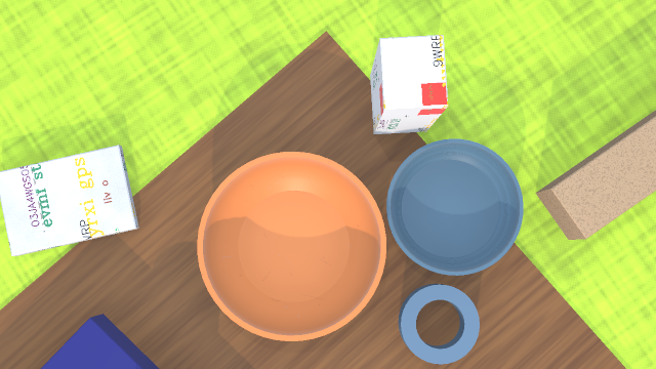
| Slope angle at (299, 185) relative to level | 34 deg |
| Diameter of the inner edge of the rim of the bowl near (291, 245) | 11.4 centimeters |
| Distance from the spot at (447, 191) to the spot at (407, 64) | 12.3 centimeters |
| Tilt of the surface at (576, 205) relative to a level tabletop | 0 deg |
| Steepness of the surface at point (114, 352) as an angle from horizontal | 1 deg |
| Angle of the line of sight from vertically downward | 5 deg |
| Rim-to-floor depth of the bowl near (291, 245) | 3.4 centimeters |
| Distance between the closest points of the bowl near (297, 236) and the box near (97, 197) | 5.0 centimeters |
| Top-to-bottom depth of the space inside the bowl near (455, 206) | 2.0 centimeters |
